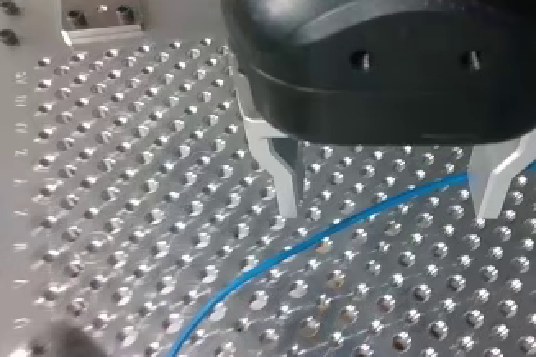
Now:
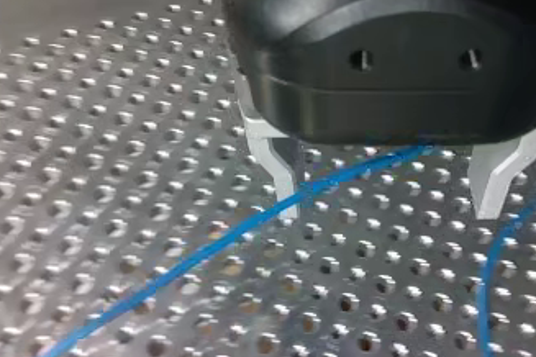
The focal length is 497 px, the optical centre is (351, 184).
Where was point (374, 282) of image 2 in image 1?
[476, 270]
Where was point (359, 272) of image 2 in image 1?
[463, 260]
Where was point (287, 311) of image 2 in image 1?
[399, 281]
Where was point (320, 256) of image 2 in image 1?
[430, 241]
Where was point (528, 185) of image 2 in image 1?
out of view
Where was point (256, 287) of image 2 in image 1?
[375, 257]
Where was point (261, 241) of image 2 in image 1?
[381, 221]
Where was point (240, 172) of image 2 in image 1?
[367, 163]
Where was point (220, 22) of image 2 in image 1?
hidden
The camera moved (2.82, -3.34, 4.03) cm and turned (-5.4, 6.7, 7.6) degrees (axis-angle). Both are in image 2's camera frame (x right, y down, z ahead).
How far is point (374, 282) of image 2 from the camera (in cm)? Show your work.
Same point in image 1: (476, 270)
Lens distortion: small
Corrected for the turn = (476, 270) rotated by (5.4, -6.7, -7.6) degrees = (422, 208)
Parallax in y = 208 - 282 = -74 px
Pixels from centre = 208 - 184 = 24 px
Depth = (focal length * move down - pixels from centre * move ahead) / parallax = (497 * (-3.34) - 24 * 4.03) / (-74) = (-1659.98 - 96.72) / (-74) = -1756.7 / (-74) = 23.7 cm
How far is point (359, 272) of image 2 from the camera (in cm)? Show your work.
Same point in image 1: (463, 260)
Lens distortion: small
Corrected for the turn = (463, 260) rotated by (5.4, -6.7, -7.6) degrees = (408, 200)
Parallax in y = 200 - 272 = -72 px
Pixels from centre = 200 - 184 = 16 px
Depth = (focal length * move down - pixels from centre * move ahead) / parallax = (497 * (-3.34) - 16 * 4.03) / (-72) = (-1659.98 - 64.48) / (-72) = -1724.46 / (-72) = 24.0 cm
